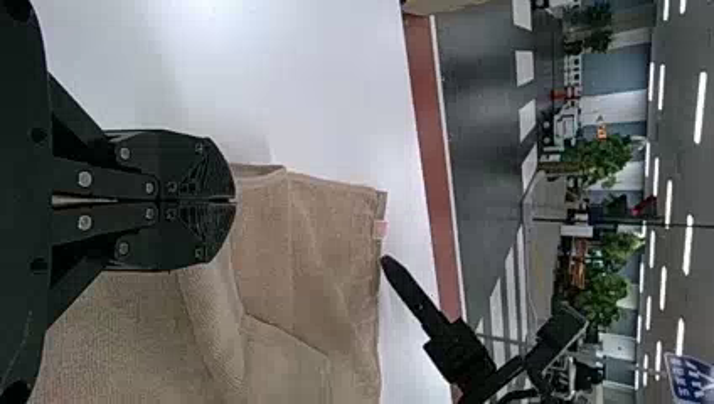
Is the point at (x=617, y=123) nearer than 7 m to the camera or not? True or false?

False.

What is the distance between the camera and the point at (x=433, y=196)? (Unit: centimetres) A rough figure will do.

290 cm.

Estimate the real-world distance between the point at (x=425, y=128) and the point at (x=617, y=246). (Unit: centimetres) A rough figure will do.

1124 cm.

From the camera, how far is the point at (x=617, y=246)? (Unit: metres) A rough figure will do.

10.99 m.

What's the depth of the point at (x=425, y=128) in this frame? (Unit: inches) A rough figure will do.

108 in.

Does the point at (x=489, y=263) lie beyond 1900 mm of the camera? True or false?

True.

